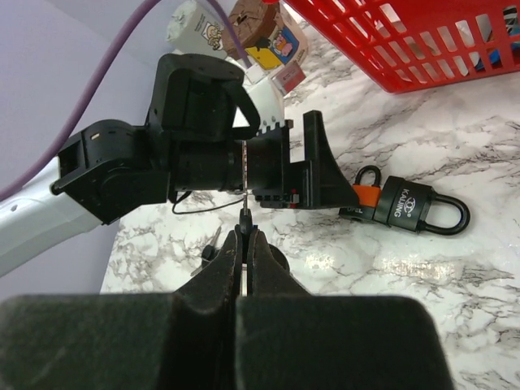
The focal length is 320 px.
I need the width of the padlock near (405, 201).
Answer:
About 1.9 inches.
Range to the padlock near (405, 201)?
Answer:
About 13.4 inches.
